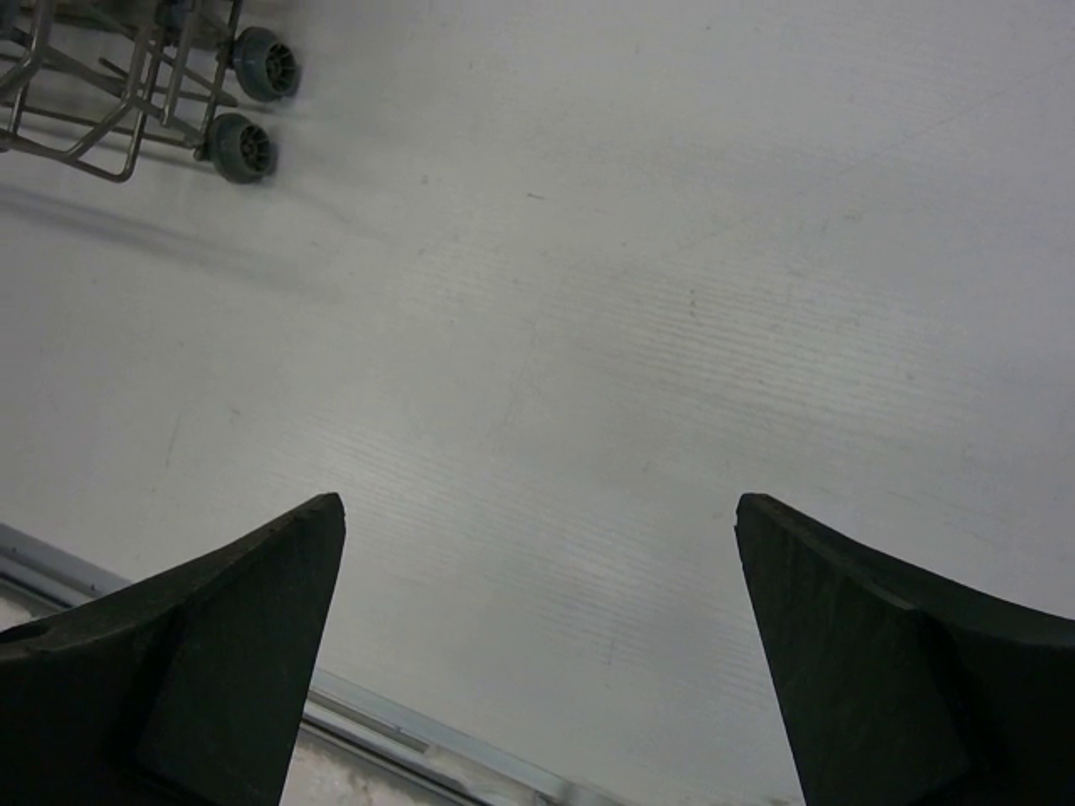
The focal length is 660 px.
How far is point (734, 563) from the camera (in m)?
0.300
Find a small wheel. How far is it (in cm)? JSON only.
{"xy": [262, 62], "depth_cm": 33.9}
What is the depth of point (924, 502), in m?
0.281
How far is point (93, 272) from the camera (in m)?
0.396
